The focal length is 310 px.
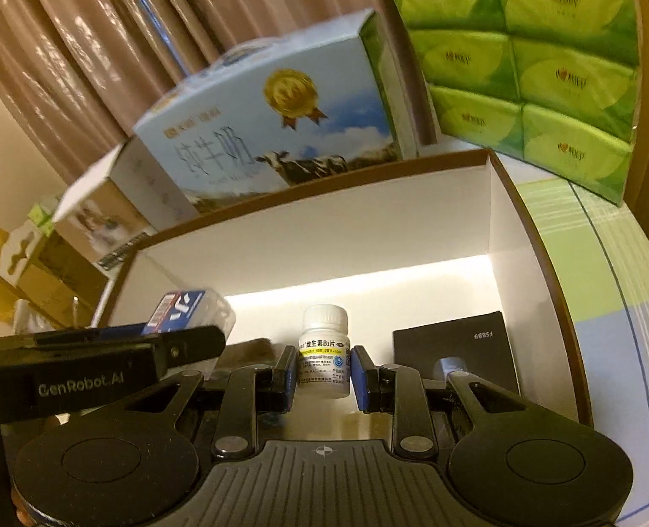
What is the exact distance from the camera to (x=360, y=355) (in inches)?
4.81

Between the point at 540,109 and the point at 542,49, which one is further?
the point at 540,109

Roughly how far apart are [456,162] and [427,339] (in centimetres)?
12.2

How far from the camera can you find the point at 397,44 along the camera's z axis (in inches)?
30.03

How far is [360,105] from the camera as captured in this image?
0.233 meters

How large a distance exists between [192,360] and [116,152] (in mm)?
341

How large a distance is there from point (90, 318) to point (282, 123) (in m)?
1.091

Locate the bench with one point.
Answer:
(612, 281)

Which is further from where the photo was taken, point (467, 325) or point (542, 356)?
point (467, 325)

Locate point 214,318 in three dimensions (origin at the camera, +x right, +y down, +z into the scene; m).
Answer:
(-0.066, 0.033, 0.178)

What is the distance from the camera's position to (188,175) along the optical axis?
0.347 meters

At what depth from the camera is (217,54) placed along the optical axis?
3.092 ft

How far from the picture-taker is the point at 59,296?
2.709 ft

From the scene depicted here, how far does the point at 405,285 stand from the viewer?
0.282 meters

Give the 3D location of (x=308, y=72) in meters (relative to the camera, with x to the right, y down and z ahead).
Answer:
(-0.013, -0.152, 0.219)

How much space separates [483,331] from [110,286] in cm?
59.6

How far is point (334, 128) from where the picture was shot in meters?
0.258

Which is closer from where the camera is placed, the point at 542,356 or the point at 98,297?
the point at 542,356
